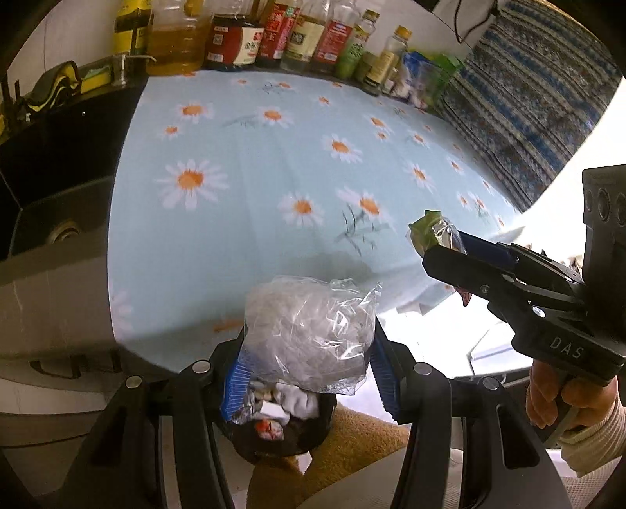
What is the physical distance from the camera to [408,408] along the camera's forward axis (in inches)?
2.39

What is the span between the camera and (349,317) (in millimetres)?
93

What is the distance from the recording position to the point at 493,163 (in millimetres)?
554

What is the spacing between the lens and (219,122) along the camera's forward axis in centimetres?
23.1

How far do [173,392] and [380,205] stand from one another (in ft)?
0.795

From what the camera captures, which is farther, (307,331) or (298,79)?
(298,79)

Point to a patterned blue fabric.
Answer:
(528, 110)

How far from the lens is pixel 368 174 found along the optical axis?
0.880 feet

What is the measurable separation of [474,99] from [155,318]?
92.1 cm

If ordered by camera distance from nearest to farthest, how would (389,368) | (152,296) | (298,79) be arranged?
(389,368) < (152,296) < (298,79)

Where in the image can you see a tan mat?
(352,450)

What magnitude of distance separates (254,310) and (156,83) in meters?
0.403

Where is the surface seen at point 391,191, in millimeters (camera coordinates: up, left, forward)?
(83, -91, 268)

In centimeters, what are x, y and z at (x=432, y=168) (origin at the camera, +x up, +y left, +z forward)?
(15.9, -20.3, 35.7)

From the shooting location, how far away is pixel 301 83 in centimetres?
36.2

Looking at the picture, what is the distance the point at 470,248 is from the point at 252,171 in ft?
0.641

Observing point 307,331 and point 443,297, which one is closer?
point 307,331

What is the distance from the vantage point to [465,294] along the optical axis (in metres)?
0.131

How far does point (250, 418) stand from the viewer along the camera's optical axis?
1.384 ft
